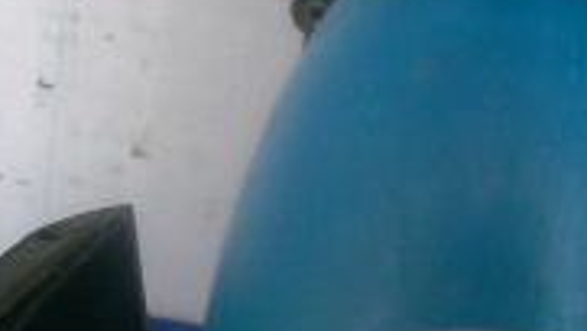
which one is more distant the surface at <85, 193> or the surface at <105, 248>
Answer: surface at <85, 193>
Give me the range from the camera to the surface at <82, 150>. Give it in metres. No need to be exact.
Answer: 0.34
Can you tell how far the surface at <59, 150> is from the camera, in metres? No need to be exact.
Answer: 0.35
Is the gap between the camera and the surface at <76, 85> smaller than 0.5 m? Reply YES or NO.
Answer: YES
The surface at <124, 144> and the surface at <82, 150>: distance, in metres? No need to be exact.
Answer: 0.02
